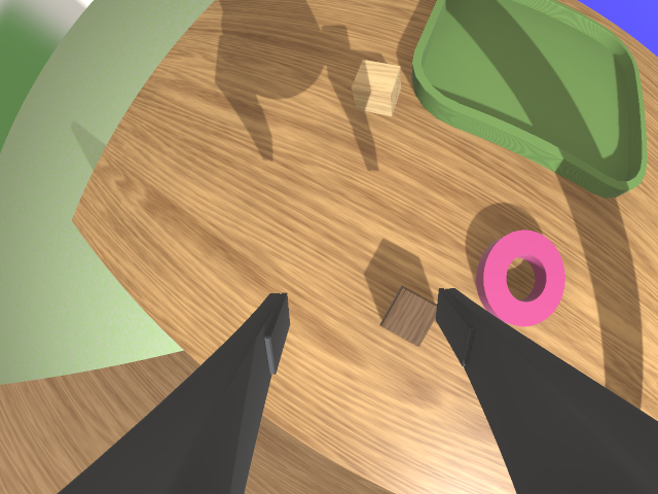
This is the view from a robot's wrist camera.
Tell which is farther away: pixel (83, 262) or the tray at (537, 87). Pixel (83, 262) is the more distant one.
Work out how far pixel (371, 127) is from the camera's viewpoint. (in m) Depth: 0.229m.
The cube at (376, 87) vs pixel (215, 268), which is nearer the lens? The cube at (376, 87), by the look of it.
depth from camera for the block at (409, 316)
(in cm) It's 17.7cm away.
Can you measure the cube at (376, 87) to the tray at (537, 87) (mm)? My estimate is 153mm.
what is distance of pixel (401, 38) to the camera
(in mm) Its depth is about 236mm.
